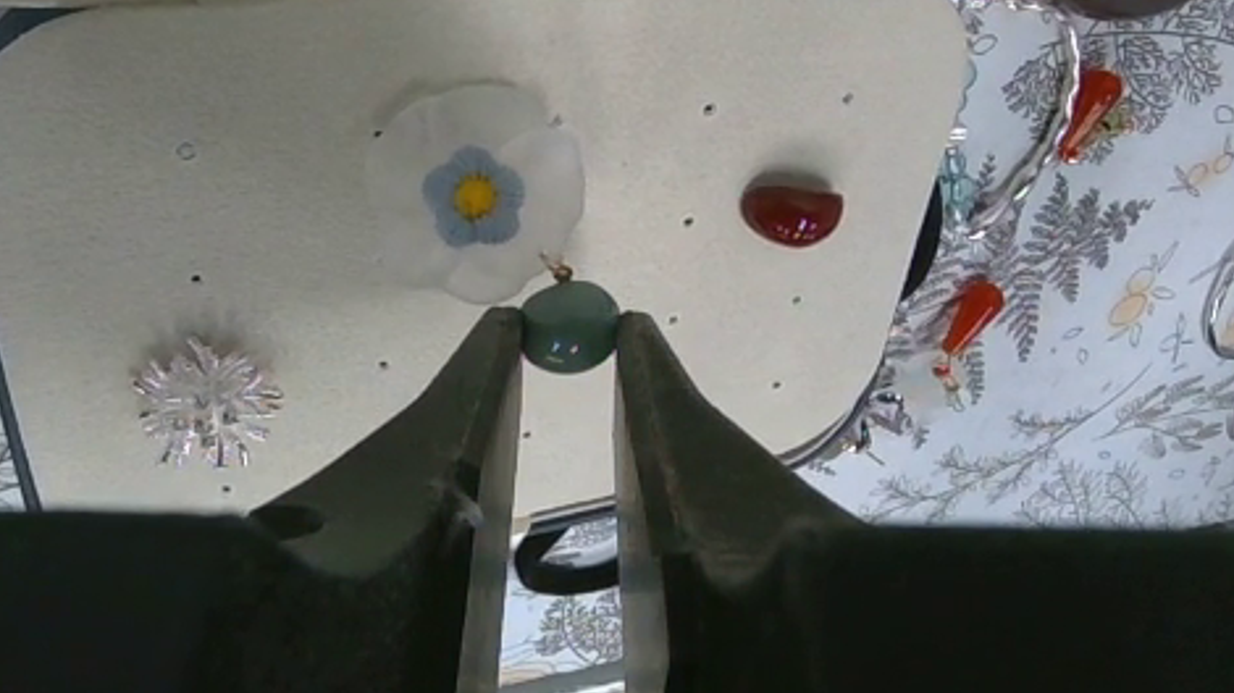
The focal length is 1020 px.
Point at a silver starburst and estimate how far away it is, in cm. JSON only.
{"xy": [206, 395], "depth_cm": 15.1}
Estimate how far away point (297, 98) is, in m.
0.135
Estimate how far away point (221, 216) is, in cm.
13.9
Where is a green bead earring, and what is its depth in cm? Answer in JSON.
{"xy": [576, 326], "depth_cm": 13.8}
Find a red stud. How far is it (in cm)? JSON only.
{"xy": [791, 211], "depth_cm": 17.0}
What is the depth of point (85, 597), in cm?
3.3
